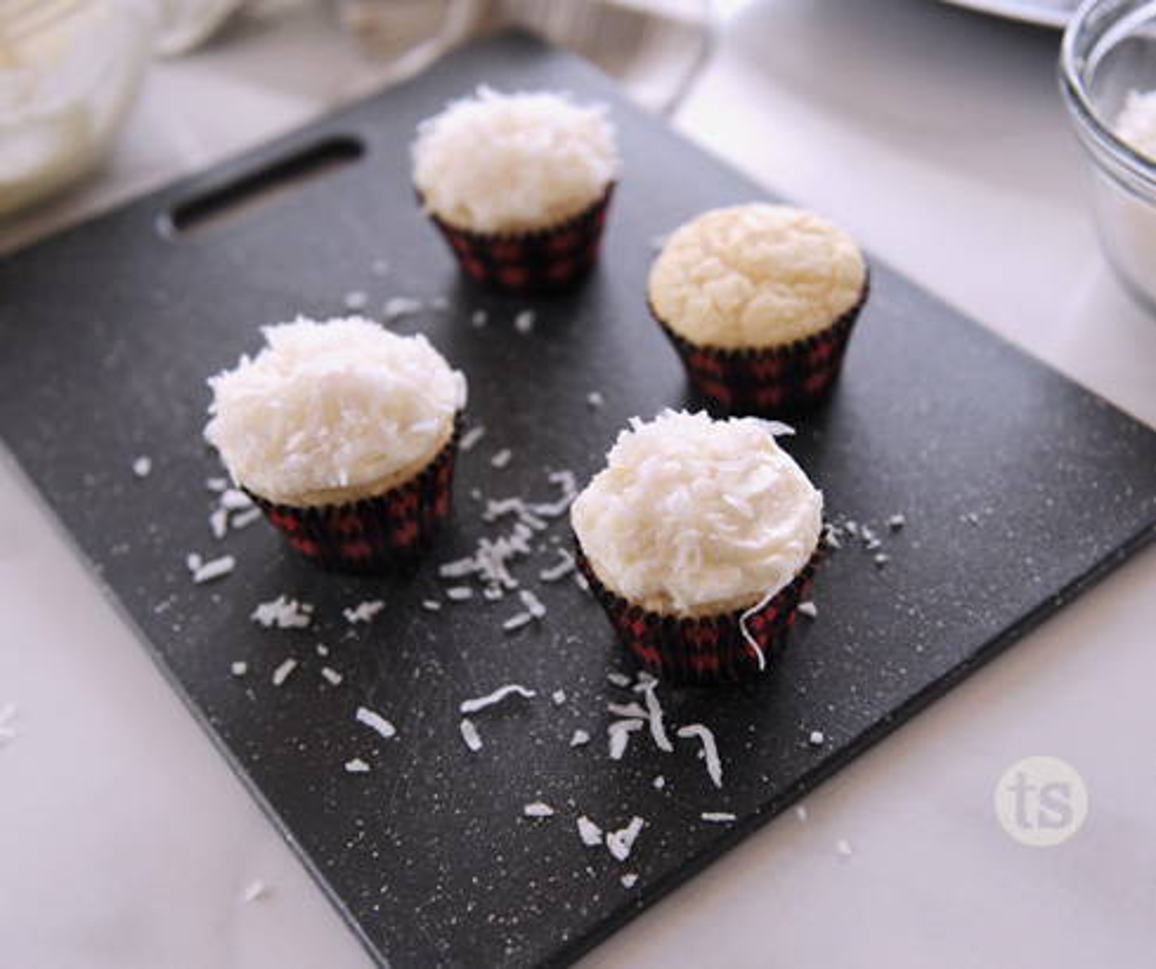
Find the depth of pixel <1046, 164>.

About 749 mm

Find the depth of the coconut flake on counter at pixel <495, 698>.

About 587 mm

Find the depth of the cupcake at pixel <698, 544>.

About 548 mm

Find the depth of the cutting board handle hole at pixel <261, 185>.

About 784 mm

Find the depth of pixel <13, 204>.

About 779 mm

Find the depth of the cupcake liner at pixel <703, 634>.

About 563 mm

